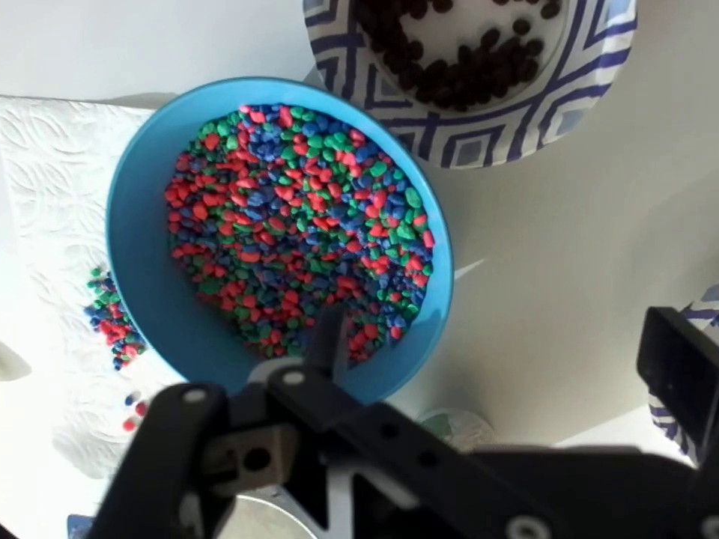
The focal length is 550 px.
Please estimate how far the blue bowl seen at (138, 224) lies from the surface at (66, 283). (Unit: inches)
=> 5.0
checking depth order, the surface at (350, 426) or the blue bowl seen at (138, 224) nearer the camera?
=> surface at (350, 426)
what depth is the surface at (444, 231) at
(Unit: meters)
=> 0.243
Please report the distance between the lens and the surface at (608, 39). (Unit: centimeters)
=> 23.2
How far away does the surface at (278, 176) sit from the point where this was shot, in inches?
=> 10.9
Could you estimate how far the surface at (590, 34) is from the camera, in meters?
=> 0.242
